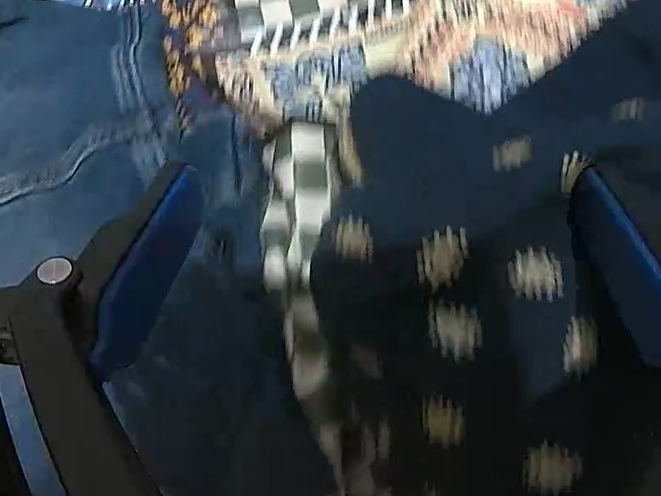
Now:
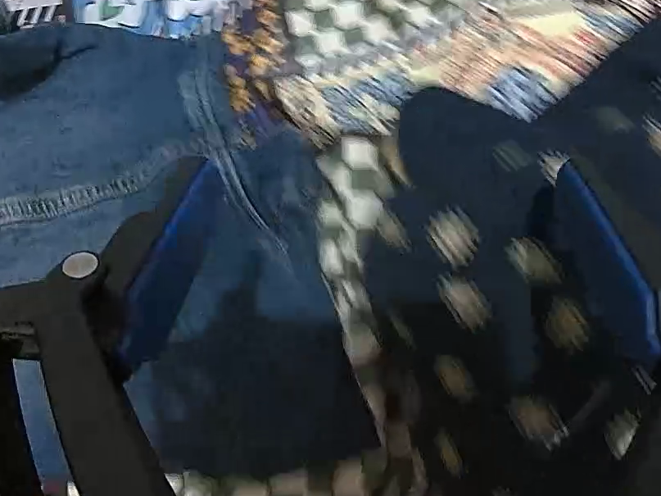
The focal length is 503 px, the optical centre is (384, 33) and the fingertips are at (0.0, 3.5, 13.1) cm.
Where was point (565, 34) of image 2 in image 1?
[544, 5]
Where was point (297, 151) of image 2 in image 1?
[236, 139]
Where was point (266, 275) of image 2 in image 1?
[197, 286]
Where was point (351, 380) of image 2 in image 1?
[298, 411]
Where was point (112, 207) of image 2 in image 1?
[36, 202]
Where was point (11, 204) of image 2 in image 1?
out of view
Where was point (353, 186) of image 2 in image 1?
[300, 182]
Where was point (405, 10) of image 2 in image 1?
out of view
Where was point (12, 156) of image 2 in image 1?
out of view
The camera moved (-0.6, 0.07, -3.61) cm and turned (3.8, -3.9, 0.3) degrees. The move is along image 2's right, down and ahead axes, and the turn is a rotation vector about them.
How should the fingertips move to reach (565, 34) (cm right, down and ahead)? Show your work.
Same point in image 1: (544, 5)
Lens distortion: too large to triangulate
Depth ≈ 27.5 cm
Right of the camera ≈ 10.4 cm
Down from the camera ≈ 0.1 cm
From the fingertips = (right, down, depth) - fingertips = (10.4, 0.1, 27.5) - (0.0, 3.5, 13.1) = (10.4, -3.4, 14.4) cm
Would closing now pinch that exact spot? no
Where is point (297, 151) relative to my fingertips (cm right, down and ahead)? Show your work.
Same point in image 1: (236, 139)
Lens distortion: too large to triangulate
Depth ≈ 23.2 cm
Right of the camera ≈ -4.1 cm
Down from the camera ≈ 5.6 cm
From the fingertips = (right, down, depth) - fingertips = (-4.1, 5.6, 23.2) - (0.0, 3.5, 13.1) = (-4.1, 2.1, 10.1) cm
Would closing now pinch that exact spot? no
